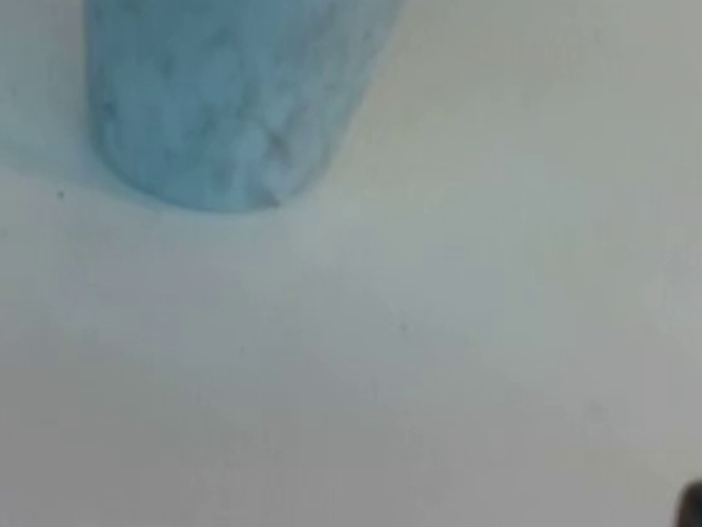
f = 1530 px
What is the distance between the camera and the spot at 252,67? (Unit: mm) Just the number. 318
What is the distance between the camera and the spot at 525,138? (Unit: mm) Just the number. 401
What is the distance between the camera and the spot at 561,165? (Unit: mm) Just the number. 397
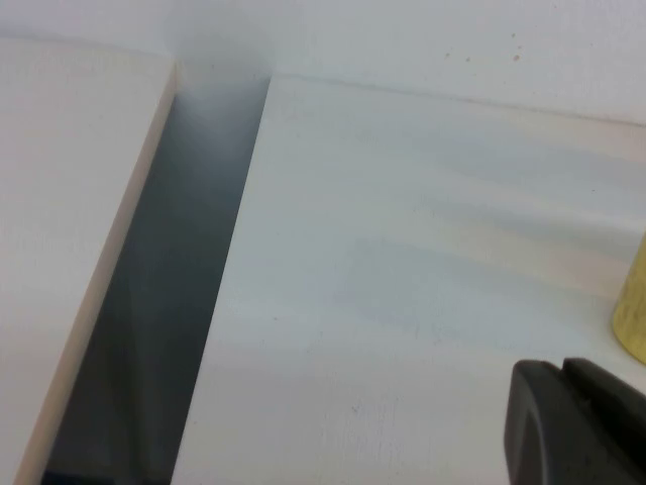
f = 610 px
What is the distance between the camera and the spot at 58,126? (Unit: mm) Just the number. 486
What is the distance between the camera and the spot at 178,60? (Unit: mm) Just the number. 609
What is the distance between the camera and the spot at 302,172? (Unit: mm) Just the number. 473
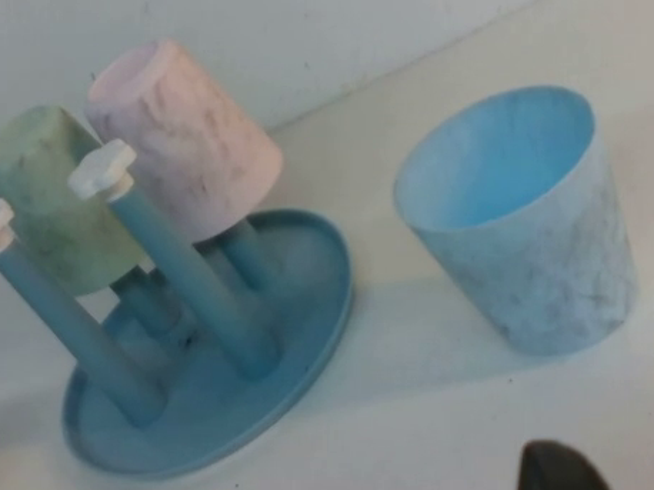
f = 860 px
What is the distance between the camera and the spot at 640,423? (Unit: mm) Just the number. 327
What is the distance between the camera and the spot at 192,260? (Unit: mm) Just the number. 411
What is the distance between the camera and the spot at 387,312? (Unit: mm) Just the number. 438
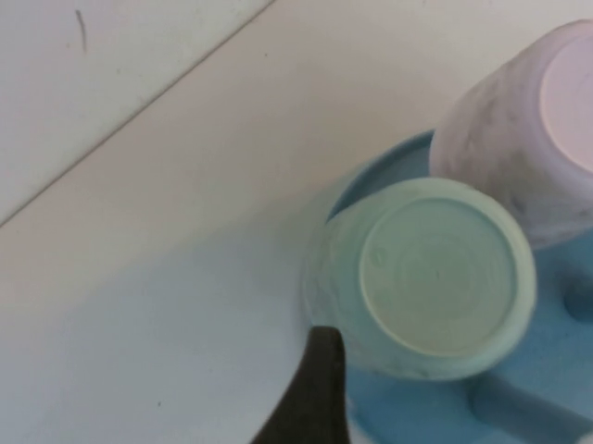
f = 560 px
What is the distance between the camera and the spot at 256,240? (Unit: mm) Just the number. 345
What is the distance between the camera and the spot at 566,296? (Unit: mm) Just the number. 324
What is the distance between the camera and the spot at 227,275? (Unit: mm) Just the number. 343
